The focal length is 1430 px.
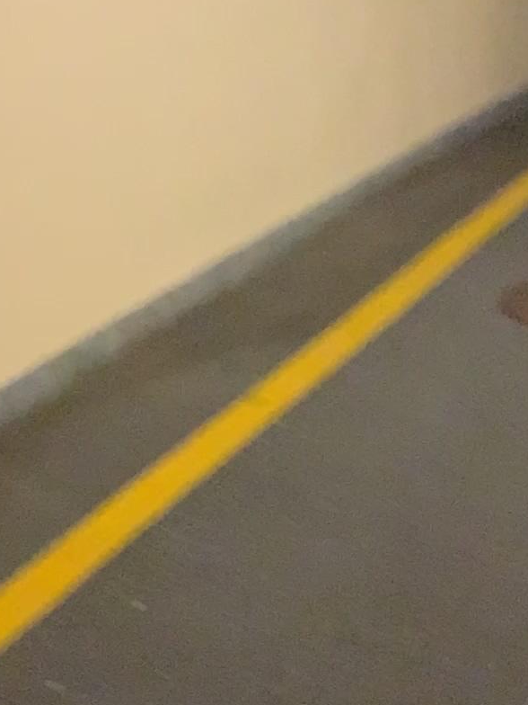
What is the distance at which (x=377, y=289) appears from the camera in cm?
499

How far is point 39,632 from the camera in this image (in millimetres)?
2988

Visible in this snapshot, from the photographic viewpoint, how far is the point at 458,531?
3215 millimetres

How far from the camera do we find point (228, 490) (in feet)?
11.7

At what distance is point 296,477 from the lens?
3.61 metres

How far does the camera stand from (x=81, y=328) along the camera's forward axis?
4583mm

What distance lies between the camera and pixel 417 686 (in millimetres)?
2641
